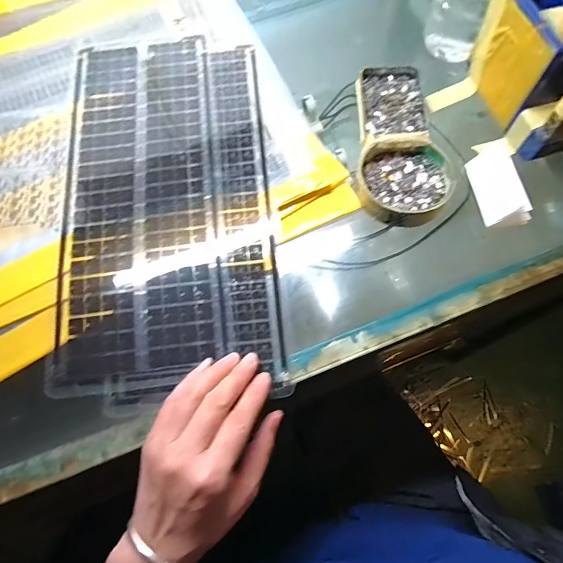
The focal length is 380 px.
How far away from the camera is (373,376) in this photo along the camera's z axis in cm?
61.7

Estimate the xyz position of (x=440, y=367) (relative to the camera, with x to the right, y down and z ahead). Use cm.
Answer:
(45.7, 25.0, 107.3)

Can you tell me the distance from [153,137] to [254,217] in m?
0.137

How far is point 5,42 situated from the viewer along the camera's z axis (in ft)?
1.543

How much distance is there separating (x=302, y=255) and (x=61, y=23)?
42.2 cm

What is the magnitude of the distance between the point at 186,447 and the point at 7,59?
0.475 metres

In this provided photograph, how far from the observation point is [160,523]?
23.3cm

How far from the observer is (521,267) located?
32.5 cm

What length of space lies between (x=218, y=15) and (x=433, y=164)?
299mm

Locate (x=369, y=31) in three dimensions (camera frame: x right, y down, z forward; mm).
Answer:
(185, -515, 848)

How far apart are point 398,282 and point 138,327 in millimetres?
524

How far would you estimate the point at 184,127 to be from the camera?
0.390m

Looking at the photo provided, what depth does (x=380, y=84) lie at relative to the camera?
404mm

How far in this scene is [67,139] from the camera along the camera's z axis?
0.392 meters

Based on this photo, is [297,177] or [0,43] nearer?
[297,177]

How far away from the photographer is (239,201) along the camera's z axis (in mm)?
349

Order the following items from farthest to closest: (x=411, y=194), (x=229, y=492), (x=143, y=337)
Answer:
(x=411, y=194), (x=143, y=337), (x=229, y=492)

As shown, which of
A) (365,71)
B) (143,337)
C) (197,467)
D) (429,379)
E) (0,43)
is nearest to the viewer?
(197,467)

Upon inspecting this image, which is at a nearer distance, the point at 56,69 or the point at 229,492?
the point at 229,492

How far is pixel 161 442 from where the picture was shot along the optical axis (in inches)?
9.52

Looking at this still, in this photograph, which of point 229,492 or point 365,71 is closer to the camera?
point 229,492

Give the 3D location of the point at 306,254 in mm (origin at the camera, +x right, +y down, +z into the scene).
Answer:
(43, -43, 653)

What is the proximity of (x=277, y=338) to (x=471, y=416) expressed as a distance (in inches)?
37.33
